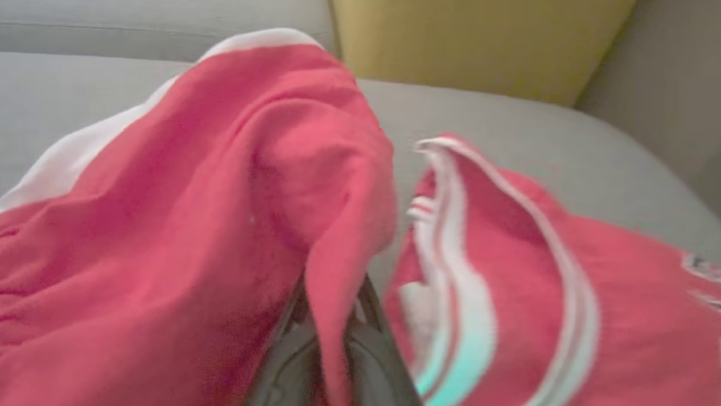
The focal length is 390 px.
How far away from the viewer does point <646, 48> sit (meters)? approximately 0.474 m
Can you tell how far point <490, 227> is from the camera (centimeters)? approximately 18.4 cm
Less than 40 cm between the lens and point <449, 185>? yes
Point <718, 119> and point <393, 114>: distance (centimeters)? approximately 33.1 cm
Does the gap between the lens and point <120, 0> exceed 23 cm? yes
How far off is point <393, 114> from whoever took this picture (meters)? approximately 0.311 m
